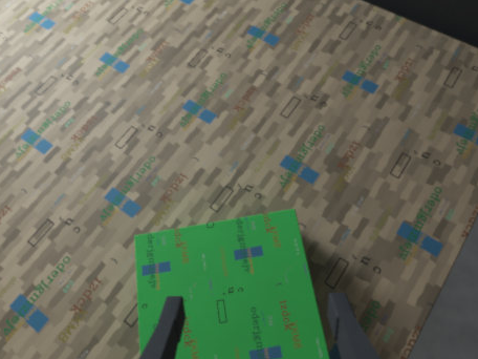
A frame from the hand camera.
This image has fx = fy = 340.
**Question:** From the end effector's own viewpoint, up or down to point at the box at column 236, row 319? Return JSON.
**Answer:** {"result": "down"}

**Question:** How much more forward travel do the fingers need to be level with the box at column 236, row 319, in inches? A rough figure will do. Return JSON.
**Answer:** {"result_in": 4}

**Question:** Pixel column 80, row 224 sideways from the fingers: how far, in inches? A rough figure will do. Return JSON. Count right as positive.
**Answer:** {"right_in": -8}

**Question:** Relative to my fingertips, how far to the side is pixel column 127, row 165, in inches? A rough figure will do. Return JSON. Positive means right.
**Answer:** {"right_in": -6}

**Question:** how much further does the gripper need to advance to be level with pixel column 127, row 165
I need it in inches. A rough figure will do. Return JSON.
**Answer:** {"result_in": 12}

